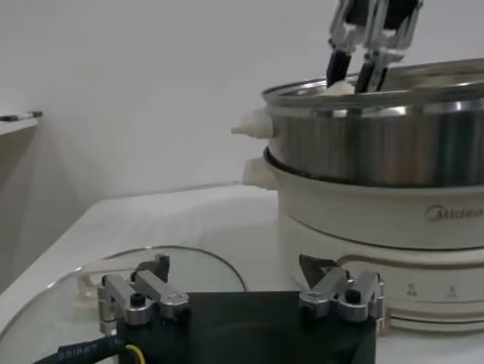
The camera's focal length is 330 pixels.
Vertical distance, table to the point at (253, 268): 0 mm.
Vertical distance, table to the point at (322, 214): 114 mm.
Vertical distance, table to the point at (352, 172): 159 mm.
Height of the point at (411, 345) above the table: 0 mm.
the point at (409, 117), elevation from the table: 201 mm.
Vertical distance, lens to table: 250 mm.
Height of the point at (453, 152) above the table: 174 mm.
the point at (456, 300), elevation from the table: 46 mm.
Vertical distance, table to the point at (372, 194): 141 mm.
